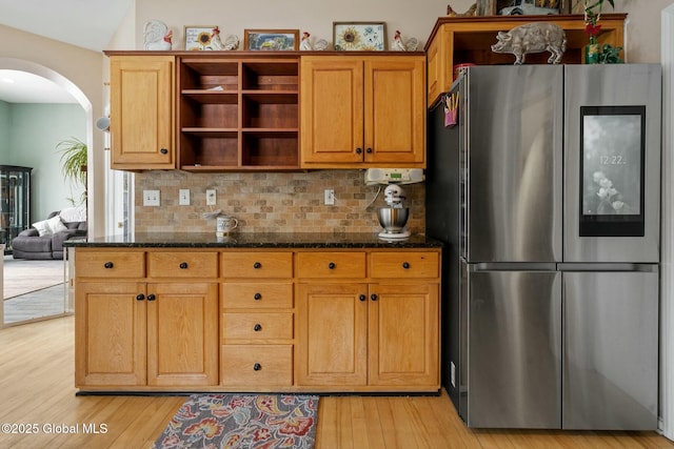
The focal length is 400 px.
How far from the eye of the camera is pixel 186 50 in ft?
8.61

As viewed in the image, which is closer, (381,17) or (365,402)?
(365,402)

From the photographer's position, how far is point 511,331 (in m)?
1.97

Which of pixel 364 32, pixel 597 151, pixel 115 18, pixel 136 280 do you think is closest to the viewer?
pixel 597 151

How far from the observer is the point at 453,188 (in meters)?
2.19

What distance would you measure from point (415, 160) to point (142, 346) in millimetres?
2019

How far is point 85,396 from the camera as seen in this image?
232 cm

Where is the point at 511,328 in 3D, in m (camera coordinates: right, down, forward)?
(0.87, 0.52, 1.97)

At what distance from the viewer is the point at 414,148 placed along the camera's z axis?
8.57 feet

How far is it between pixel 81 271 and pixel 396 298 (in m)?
1.82

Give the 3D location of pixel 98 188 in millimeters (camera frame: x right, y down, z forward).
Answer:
(-2415, -363, 4008)

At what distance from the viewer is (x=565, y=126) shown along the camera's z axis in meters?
1.92

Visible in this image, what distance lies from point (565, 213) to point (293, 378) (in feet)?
5.59

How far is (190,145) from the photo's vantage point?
9.25 ft

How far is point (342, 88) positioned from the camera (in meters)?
2.60

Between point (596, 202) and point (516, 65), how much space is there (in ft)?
2.54

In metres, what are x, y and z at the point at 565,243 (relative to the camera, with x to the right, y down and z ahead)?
(1.11, 0.09, 1.93)

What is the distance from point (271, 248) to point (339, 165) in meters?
0.75

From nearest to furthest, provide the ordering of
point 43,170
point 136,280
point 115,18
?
point 136,280, point 115,18, point 43,170

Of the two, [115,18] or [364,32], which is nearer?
[364,32]

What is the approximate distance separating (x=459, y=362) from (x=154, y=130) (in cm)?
235

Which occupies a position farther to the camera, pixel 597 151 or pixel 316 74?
pixel 316 74

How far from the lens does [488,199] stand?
76.8 inches
